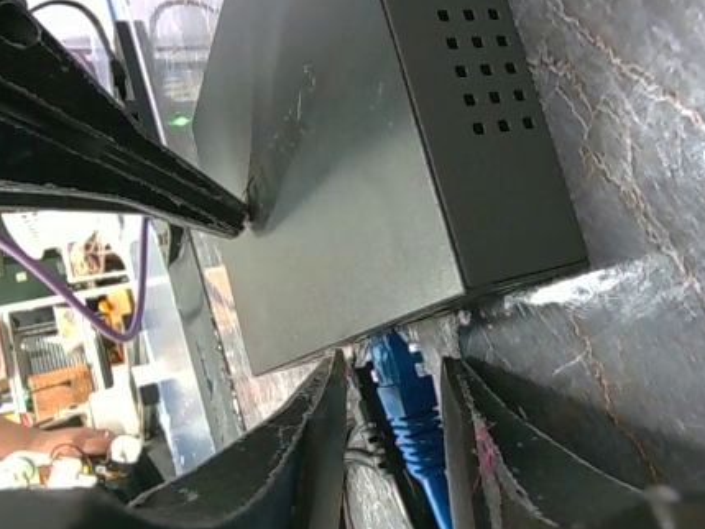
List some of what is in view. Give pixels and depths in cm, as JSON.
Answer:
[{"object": "blue plug", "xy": [405, 401], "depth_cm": 14.4}]

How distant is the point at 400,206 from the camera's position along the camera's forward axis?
108mm

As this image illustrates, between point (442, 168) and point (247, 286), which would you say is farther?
point (247, 286)

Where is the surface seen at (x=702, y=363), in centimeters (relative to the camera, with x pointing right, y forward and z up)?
(5.0, 8.7, -1.4)

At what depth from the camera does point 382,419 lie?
0.171 metres

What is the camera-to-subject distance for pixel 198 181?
18.1cm

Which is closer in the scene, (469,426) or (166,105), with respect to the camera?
(469,426)

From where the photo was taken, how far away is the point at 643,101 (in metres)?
0.089

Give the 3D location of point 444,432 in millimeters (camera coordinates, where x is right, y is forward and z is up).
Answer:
(21, 141, -37)

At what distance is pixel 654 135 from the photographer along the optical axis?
0.290 feet

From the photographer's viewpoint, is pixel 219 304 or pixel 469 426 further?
pixel 219 304

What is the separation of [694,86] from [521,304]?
0.177ft

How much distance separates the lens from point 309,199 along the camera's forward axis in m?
0.146

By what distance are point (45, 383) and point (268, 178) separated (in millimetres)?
3731

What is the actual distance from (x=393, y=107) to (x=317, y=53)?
3.1 centimetres

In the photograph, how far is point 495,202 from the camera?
0.100 meters

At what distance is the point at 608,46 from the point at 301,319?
0.102 metres

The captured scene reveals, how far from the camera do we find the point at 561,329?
0.375 ft
